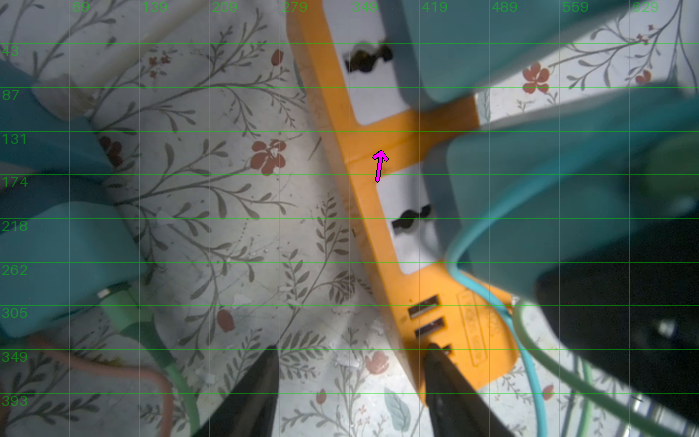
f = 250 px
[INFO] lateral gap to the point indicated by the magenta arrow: 1.0 cm to the right.
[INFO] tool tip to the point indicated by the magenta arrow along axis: 1.8 cm.
